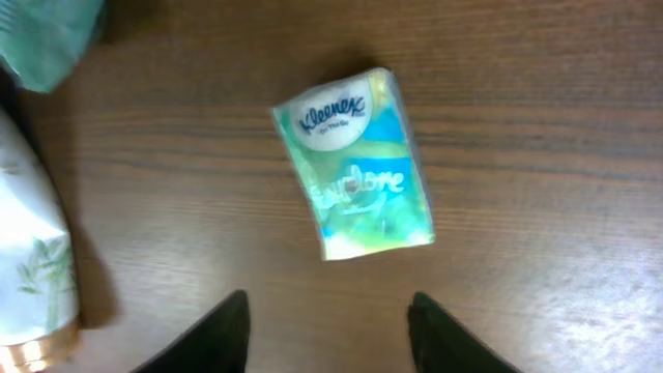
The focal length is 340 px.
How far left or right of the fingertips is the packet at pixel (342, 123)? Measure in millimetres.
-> right: 5 millimetres
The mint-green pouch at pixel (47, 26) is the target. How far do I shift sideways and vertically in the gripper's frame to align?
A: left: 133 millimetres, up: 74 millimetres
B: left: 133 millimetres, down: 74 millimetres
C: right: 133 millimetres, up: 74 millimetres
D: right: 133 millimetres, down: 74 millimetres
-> A
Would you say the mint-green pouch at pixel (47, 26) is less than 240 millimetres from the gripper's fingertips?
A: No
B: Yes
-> B
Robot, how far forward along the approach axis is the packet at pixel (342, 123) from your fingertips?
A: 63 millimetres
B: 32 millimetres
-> A
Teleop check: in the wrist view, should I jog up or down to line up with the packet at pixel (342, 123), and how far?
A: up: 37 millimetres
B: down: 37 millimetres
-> A
